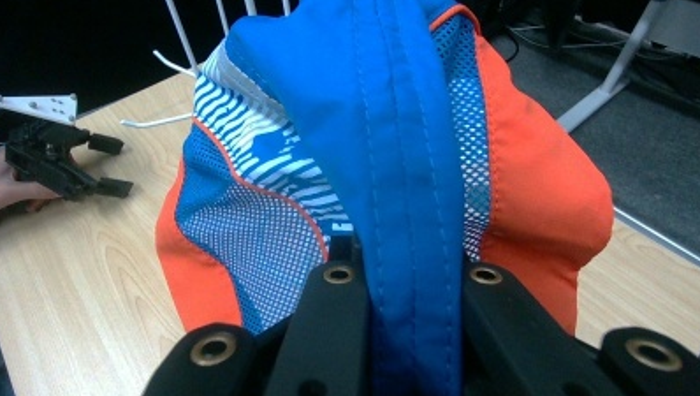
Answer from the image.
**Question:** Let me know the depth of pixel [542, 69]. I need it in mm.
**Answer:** 1729mm

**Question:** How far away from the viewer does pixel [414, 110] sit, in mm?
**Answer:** 81mm

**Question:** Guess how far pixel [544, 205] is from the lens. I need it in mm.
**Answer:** 101mm

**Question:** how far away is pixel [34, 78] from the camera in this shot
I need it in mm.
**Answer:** 1078mm

